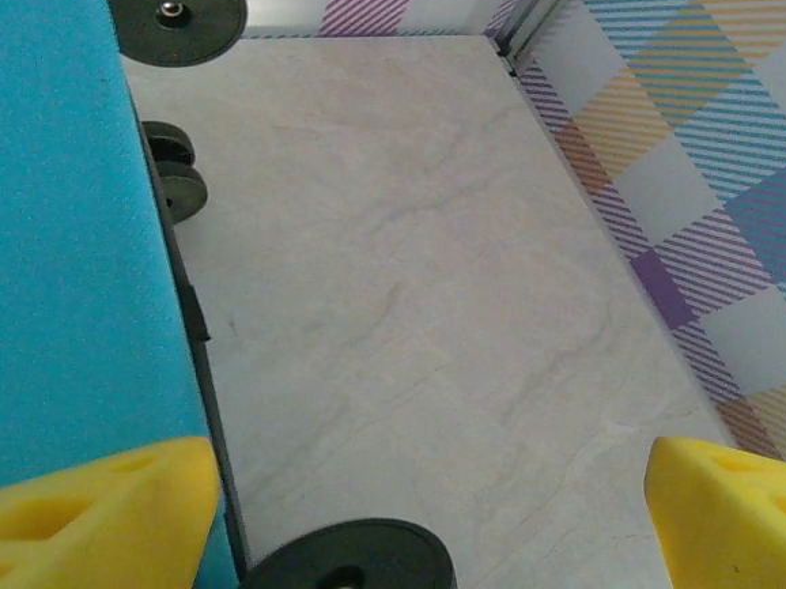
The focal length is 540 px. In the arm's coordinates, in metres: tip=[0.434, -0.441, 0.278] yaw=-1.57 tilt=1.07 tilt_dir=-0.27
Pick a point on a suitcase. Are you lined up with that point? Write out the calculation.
Suitcase: pixel (68, 276)
Where the gripper would land if lowered straight down: (223, 553)
Error right in the image ≈ -0.068 m
Error up in the image ≈ 0.033 m
Image right, in the arm's axes = (cos(yaw), sin(yaw)) = (cos(-1.57), sin(-1.57)) = (0.001, -1.000)
Image up, in the arm's axes = (-sin(yaw), cos(yaw)) = (1.000, 0.001)
Move = error right * image right + error up * image up = -0.068 * (0.001, -1.000) + 0.033 * (1.000, 0.001) = (0.033, 0.068) m
New position = tip + move = (0.434, -0.441) + (0.033, 0.068) = (0.467, -0.373) m
Distance to move = sqrt(0.033^2 + 0.068^2) = 0.076 m
Lined up (within 0.02 m)? 0.076 >= 0.02, so no
